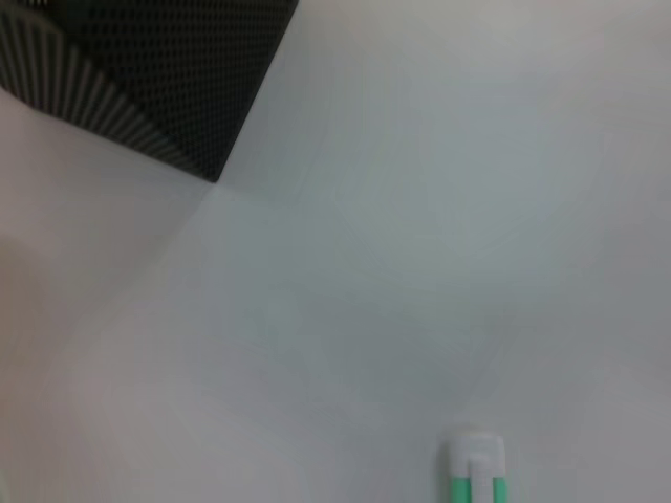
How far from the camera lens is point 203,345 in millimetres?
201

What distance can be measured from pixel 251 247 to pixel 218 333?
0.095ft

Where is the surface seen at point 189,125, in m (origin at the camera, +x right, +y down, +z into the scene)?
(-0.037, -0.034, 0.171)

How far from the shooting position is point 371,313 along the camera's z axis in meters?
0.20

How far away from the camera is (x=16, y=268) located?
0.21 m

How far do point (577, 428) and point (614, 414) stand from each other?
0.039 feet

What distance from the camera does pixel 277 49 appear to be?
0.21 meters

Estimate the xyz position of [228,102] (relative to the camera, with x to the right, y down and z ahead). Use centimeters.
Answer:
(-3.0, -4.5, 19.1)

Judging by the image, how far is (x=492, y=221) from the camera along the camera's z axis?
0.20 m

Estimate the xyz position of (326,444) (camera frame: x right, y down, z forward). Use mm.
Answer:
(-1, 58, 194)

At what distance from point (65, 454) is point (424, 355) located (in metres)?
0.12

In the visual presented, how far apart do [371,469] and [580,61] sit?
0.14m

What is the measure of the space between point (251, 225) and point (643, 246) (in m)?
0.12

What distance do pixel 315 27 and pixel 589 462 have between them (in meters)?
0.16

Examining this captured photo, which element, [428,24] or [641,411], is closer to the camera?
[641,411]

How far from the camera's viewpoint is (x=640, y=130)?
0.665 feet

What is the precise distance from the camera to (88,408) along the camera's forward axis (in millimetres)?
200

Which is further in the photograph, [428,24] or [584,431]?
[428,24]

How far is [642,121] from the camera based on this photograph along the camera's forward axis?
0.20 meters

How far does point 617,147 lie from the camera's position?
202 millimetres
